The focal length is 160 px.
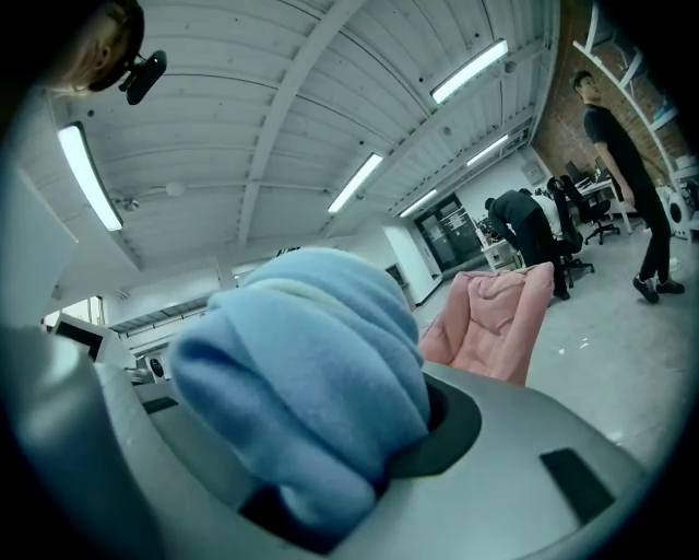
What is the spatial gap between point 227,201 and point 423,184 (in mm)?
4494

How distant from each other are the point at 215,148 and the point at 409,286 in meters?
4.478

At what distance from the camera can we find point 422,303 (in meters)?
4.104

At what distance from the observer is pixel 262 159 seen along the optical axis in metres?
1.467

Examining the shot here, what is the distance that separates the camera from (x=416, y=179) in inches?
143.08

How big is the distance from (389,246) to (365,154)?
2.530m

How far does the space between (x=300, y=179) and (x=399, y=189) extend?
2.672 meters

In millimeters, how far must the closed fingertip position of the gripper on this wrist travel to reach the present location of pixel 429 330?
930

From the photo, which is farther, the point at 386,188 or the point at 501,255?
the point at 386,188

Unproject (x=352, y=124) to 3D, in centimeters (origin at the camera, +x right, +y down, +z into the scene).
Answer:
(4.0, -192.5, 163.9)

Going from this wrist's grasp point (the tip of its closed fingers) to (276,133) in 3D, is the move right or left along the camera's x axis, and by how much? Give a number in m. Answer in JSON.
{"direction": "left", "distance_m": 0.699}

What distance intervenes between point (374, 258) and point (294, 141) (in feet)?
12.042

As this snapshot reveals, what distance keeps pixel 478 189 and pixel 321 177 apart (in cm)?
463.5

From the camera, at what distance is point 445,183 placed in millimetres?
3947

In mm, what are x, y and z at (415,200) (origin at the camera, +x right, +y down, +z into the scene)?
(1801, -2078, 4072)

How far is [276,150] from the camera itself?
1594mm

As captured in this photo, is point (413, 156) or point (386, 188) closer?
point (413, 156)

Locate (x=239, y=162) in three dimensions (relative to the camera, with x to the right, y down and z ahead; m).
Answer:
(-1.270, -1.336, 1.486)

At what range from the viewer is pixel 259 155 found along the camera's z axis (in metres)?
1.439

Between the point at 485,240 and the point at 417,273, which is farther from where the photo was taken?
the point at 417,273

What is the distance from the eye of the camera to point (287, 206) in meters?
2.702

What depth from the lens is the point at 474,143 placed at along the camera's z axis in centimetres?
271.9

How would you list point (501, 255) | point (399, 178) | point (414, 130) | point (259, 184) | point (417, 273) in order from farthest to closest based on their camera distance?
point (417, 273), point (399, 178), point (501, 255), point (414, 130), point (259, 184)

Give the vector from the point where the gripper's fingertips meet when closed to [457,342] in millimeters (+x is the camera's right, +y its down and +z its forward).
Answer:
(552, 277, 610)

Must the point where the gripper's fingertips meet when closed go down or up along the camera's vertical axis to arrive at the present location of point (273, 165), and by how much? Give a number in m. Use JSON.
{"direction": "up", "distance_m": 1.483}

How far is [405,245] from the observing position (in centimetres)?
474.1

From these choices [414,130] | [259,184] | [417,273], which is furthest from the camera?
[417,273]
